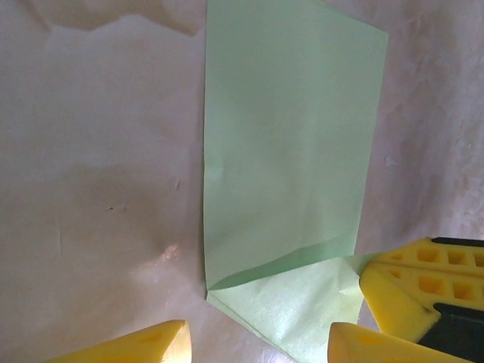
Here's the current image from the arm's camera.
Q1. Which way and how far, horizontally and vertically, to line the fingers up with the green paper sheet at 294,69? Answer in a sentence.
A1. To face the green paper sheet at 294,69 head-on, the hand should translate 1.2 centimetres right and 6.4 centimetres up.

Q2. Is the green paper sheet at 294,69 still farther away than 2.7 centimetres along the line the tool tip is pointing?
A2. yes

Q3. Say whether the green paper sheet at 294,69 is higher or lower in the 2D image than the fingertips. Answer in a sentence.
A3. In the 2D image, the green paper sheet at 294,69 appears higher than the fingertips.

